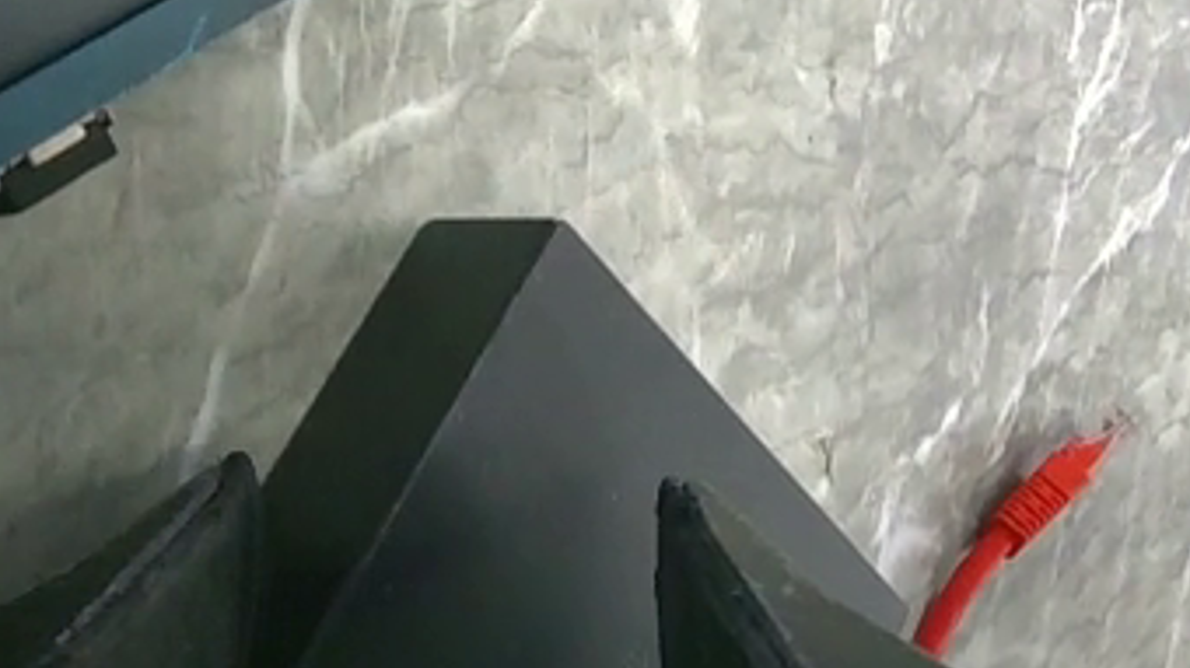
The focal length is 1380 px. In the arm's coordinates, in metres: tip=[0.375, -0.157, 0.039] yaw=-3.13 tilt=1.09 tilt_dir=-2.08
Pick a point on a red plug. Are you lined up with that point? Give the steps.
Red plug: pixel (1055, 487)
Going straight down, the gripper lands at: (449, 503)
Error right in the image ~ 0.174 m
Error up in the image ~ -0.013 m
Image right, in the arm's axes = (cos(yaw), sin(yaw)) = (cos(-3.13), sin(-3.13)) = (-1.000, -0.012)
Image up, in the arm's axes = (-sin(yaw), cos(yaw)) = (0.012, -1.000)
Move = error right * image right + error up * image up = 0.174 * (-1.000, -0.012) + (-0.013) * (0.012, -1.000) = (-0.174, 0.011) m
Goal = tip + move = (0.375, -0.157) + (-0.174, 0.011) = (0.201, -0.146) m
Length of the move = sqrt((-0.174)**2 + 0.011**2) = 0.174 m
Lined up (within 0.02 m)? 0.174 >= 0.02, so no
